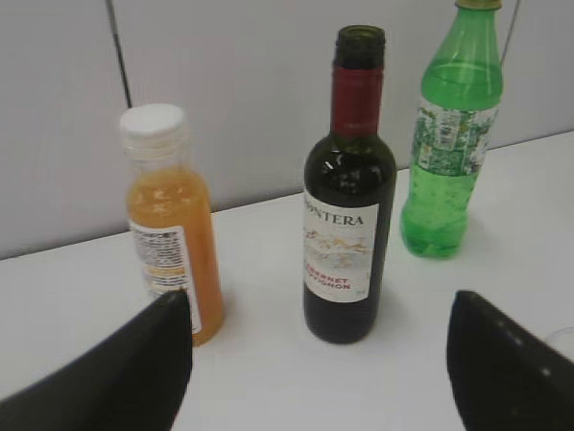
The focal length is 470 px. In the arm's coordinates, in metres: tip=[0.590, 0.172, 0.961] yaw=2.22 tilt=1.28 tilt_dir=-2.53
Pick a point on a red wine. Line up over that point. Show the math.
Red wine: at (348, 216)
Spot straight below the gripper: below the picture
Error right in the picture ≈ 0.027 m
Error up in the picture ≈ 0.124 m
Picture right, in the arm's axes = (cos(yaw), sin(yaw)) = (cos(2.22), sin(2.22)) = (-0.605, 0.797)
Picture up, in the arm's axes = (-sin(yaw), cos(yaw)) = (-0.797, -0.605)
Move = error right × picture right + error up × picture up = 0.027 × (-0.605, 0.797) + 0.124 × (-0.797, -0.605) = (-0.115, -0.054) m
New position = tip + move = (0.590, 0.172) + (-0.115, -0.054) = (0.475, 0.118) m
Distance to move = √((-0.115)² + (-0.054)²) = 0.127 m
Lined up already (within 0.02 m)? 0.127 ≥ 0.02, so no
